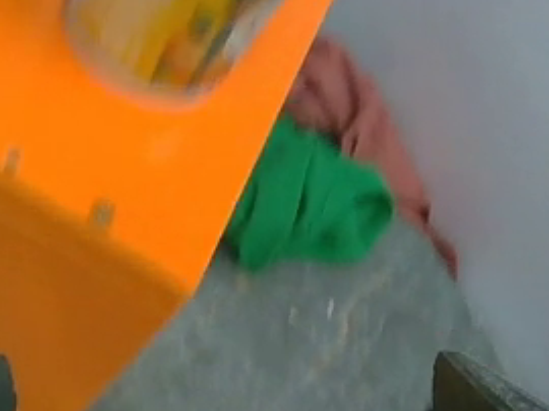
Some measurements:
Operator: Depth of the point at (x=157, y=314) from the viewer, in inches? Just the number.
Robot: 10.3
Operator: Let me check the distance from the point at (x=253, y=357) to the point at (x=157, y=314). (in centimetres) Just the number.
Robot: 43.0
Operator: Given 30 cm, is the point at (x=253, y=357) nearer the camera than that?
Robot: no
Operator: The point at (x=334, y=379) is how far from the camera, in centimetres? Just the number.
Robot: 71.5
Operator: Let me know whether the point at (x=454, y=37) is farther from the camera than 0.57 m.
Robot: yes
